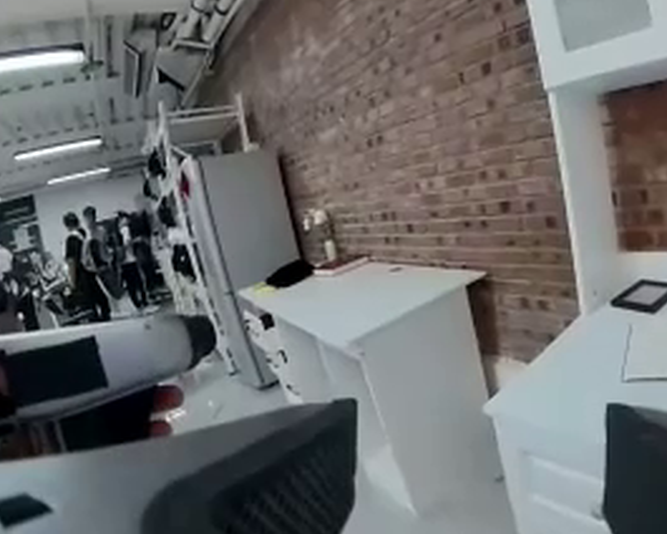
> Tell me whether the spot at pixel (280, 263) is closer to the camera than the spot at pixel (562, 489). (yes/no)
No
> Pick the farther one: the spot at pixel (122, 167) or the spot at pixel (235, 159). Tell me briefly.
The spot at pixel (122, 167) is the farther one.
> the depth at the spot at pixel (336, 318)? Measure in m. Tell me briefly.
Approximately 1.33 metres.
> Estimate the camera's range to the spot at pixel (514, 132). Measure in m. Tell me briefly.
The depth is 1.05 metres.
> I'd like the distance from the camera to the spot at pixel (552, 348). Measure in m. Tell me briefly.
0.66 metres, roughly.
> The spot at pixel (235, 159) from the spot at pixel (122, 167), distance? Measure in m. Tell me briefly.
Estimated: 2.85 metres.
